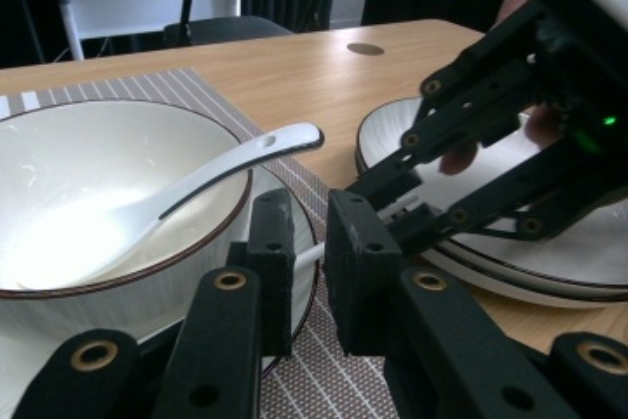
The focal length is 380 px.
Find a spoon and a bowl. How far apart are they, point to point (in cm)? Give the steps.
Spoon: at (81, 240), depth: about 16.4 cm
Bowl: at (102, 152), depth: about 17.9 cm
Difference across the image: about 4.0 cm
Depth difference = 17.9 - 16.4 = 1.5 cm
Total distance = sqrt(difference across the image^2 + depth difference^2) = sqrt(4.0^2 + 1.5^2) = 4.3 cm
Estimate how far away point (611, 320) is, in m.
0.19
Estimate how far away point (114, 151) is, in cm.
18.0
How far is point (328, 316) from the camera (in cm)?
18.1
